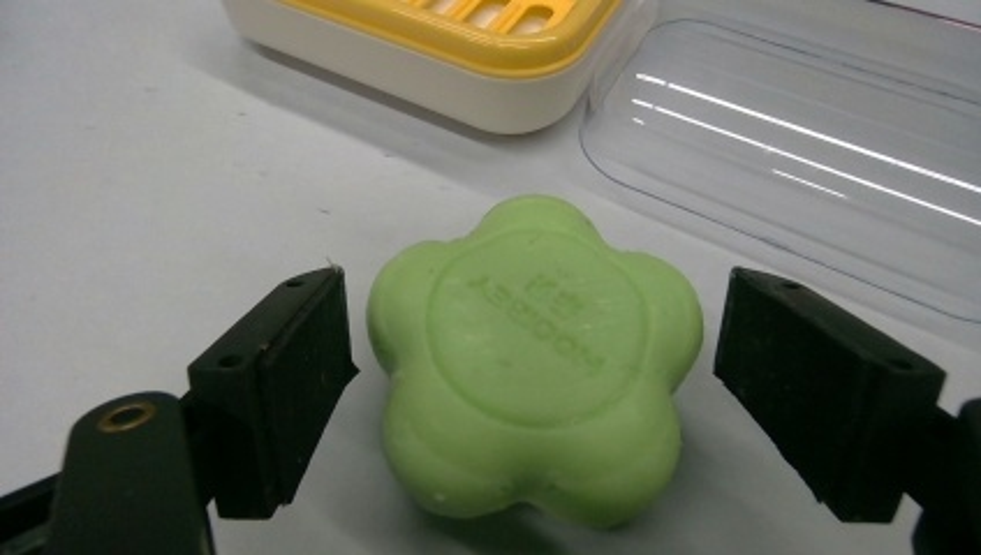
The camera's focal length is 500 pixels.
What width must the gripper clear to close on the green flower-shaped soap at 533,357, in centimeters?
~5.6 centimeters
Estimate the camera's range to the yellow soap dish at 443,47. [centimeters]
~13.4 centimeters
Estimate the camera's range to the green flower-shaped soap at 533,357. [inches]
~3.3 inches
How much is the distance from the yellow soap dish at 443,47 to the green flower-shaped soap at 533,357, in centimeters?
~9.2 centimeters
